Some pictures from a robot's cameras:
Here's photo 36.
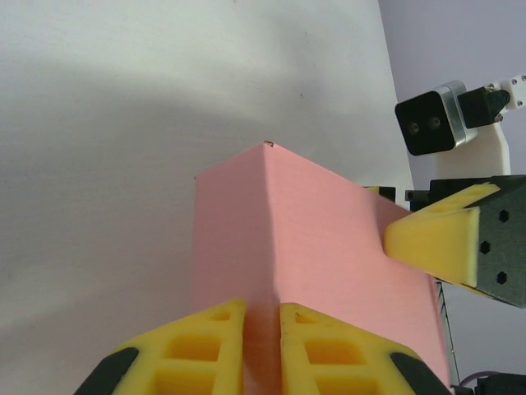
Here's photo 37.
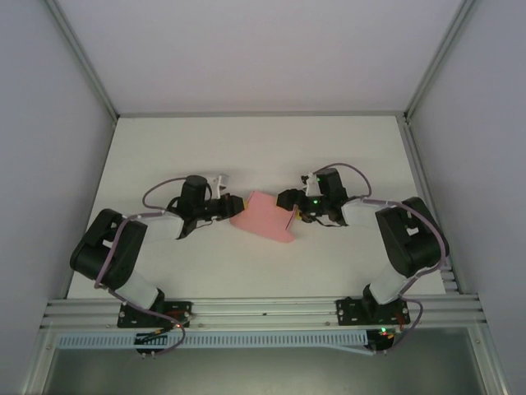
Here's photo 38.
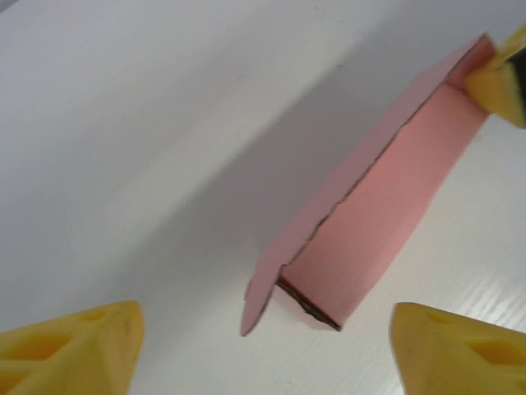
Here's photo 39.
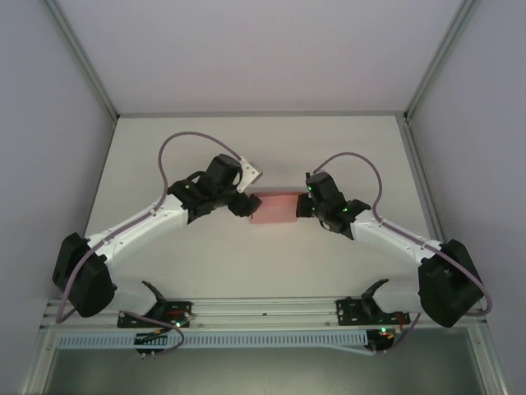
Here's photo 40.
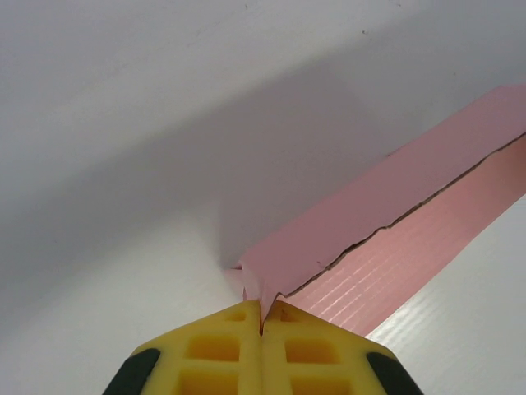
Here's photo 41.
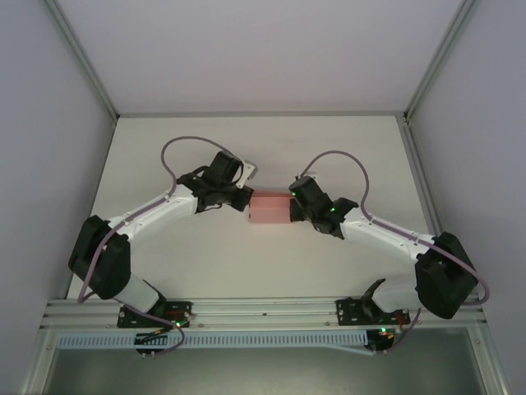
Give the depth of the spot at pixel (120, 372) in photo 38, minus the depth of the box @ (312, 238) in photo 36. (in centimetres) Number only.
-3.0
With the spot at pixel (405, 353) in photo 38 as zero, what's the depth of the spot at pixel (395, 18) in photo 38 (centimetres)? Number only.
23.5
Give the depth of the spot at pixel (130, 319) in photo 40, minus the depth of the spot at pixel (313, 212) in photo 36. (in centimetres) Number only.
8.1
